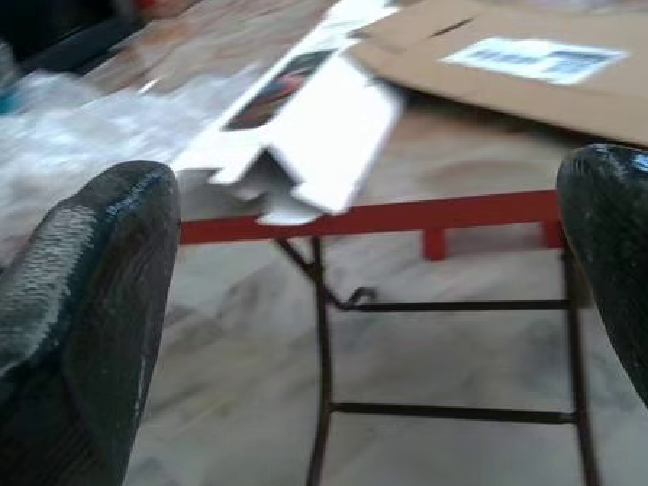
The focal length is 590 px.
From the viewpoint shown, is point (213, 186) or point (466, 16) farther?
point (466, 16)

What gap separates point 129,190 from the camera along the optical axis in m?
0.079

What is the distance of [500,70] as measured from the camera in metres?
0.332

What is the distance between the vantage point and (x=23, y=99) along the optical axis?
19.98 inches

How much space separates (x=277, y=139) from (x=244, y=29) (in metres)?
0.509

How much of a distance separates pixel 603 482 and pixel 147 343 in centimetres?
96.9

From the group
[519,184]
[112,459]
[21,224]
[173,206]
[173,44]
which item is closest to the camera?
[112,459]

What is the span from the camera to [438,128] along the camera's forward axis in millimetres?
326

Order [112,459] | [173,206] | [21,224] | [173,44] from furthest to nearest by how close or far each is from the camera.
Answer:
1. [173,44]
2. [21,224]
3. [173,206]
4. [112,459]

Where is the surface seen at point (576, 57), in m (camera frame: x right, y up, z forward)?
(0.139, 0.102, 0.322)

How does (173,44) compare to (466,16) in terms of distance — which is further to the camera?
(173,44)

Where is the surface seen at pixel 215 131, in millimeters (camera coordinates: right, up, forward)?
(-59, 60, 314)

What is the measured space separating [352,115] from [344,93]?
0.020 metres

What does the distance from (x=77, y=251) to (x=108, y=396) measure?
0.017m

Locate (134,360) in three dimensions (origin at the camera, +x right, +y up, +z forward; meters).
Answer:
(-0.024, -0.015, 0.074)

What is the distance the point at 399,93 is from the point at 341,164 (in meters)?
0.098

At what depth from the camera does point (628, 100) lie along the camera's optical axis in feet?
0.864

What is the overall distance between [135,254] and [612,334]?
0.230ft

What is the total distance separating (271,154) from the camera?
287mm

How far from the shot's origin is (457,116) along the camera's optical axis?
332mm

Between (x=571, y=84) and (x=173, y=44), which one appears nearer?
(x=571, y=84)

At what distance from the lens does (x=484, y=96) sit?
12.12 inches

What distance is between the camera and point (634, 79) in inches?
11.08
